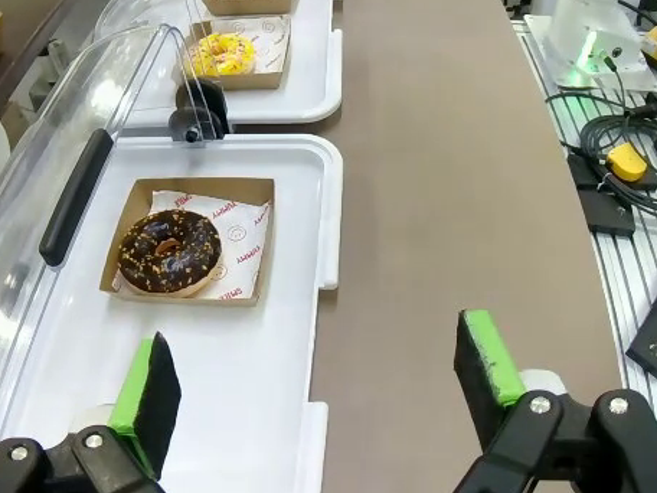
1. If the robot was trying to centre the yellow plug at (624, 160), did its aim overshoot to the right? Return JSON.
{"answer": "no"}
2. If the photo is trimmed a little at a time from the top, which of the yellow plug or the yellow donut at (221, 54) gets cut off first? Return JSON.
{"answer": "the yellow donut"}
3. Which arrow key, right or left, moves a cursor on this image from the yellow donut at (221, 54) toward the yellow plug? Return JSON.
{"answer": "right"}
